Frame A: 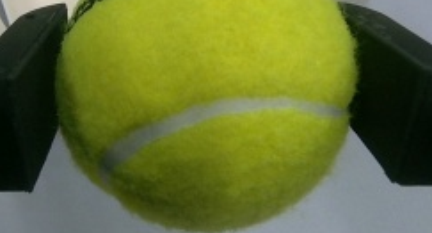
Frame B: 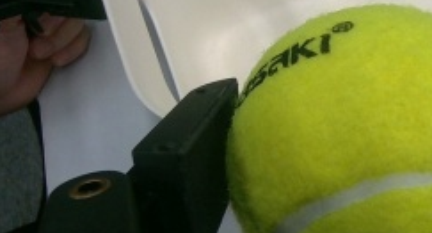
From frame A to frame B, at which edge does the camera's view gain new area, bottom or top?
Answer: Top.
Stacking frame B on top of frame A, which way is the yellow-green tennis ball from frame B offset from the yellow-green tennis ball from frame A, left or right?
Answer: Right.
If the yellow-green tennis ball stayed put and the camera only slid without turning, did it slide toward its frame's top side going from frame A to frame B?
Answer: Yes.
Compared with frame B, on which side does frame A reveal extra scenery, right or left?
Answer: Right.
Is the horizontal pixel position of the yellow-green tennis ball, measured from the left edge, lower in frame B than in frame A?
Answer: No.
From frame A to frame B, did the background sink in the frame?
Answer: Yes.
